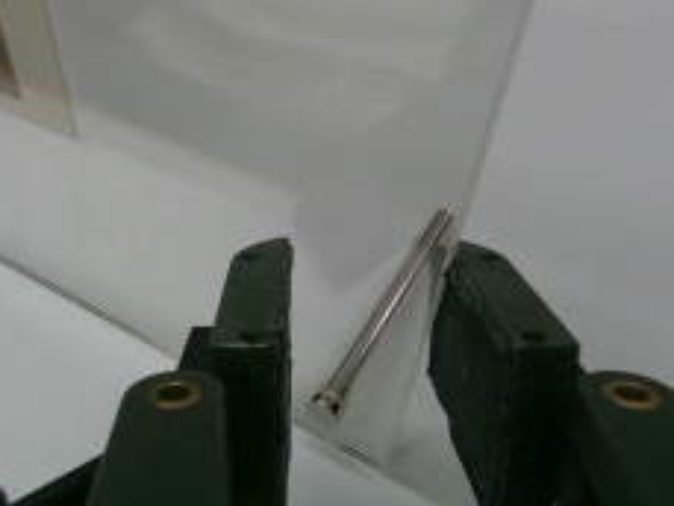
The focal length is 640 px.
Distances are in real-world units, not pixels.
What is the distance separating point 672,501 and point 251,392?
0.044 m

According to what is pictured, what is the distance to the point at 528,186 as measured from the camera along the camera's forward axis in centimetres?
17.8

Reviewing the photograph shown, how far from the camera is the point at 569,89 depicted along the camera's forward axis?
0.658ft

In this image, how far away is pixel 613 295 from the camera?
15.8 centimetres

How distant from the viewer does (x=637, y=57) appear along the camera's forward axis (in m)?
0.209

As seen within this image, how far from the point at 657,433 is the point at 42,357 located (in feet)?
0.427

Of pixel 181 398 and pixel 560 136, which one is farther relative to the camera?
pixel 560 136

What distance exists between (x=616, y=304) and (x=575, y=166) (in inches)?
1.78

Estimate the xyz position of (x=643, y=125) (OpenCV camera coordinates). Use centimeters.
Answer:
(9.0, -3.8, 19.1)

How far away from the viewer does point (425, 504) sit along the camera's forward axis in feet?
0.420

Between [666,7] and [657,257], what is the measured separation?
10.9cm

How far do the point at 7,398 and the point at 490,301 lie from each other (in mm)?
113

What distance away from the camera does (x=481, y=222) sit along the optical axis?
17.2 cm

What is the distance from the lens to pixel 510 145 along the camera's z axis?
18.7 centimetres

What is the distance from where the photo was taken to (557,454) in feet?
0.259

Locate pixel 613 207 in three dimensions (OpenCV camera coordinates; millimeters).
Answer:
(73, -12, 173)

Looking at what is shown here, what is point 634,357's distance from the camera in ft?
0.485

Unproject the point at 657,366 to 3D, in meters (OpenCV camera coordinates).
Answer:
(0.072, 0.025, 0.147)

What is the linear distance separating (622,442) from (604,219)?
0.386ft
